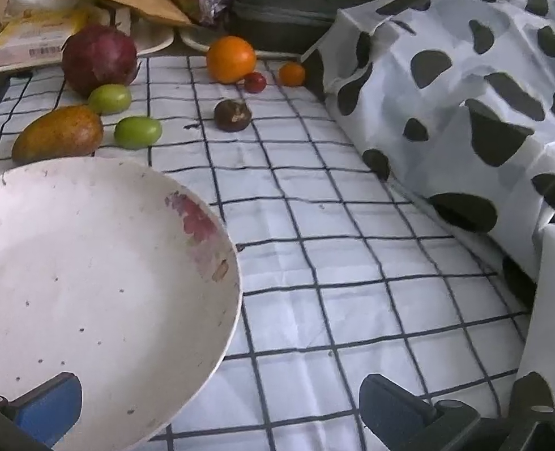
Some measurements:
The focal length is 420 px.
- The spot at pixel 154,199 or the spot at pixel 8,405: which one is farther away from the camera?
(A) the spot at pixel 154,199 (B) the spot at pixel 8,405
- A
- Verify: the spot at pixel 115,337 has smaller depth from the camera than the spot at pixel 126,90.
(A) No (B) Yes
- B
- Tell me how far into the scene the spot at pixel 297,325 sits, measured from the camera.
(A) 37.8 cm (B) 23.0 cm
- B
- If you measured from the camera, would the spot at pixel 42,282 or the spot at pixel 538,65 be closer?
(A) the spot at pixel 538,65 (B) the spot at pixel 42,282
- B
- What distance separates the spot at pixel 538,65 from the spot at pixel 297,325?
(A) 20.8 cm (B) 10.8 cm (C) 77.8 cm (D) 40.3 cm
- D
